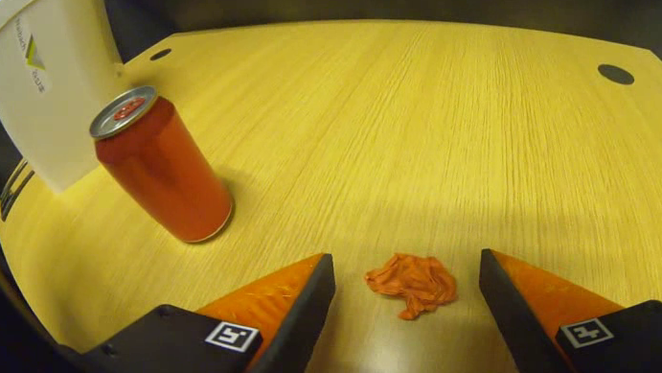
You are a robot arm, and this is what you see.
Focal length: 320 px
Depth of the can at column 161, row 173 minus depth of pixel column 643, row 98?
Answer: -4.5 centimeters
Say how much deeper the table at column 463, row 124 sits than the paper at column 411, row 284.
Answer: 8.5 centimeters
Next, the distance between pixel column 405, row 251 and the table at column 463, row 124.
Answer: 14.9 centimeters
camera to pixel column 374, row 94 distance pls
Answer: 31.3 centimeters
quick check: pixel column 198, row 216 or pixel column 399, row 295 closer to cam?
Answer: pixel column 399, row 295
